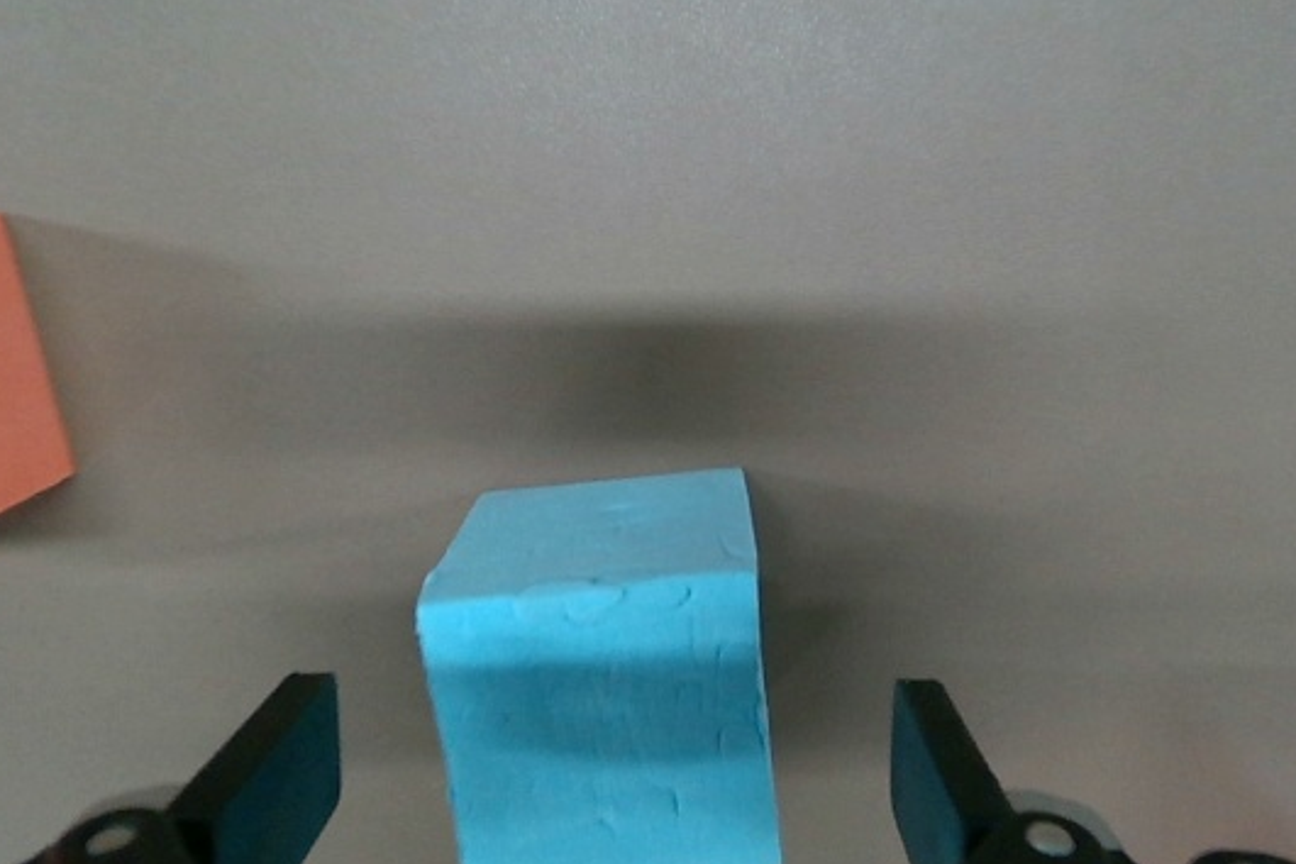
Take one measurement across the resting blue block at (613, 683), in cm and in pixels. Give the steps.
Physical span ≈ 5.5 cm
Edge pixels: (432, 701), (760, 670)
Apparent span = √((760 − 432)² + (701 − 670)²) = 329 px
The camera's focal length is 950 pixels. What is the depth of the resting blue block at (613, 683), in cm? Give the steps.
Depth = focal length × physical span / apparent span = 950 × 5.5 / 329 = 15.9 cm
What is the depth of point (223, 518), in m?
0.220
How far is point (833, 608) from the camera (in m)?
0.222
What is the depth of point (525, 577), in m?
0.164
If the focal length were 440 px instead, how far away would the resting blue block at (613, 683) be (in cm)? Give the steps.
Depth = focal length × physical span / apparent span = 440 × 5.5 / 329 = 7.4 cm
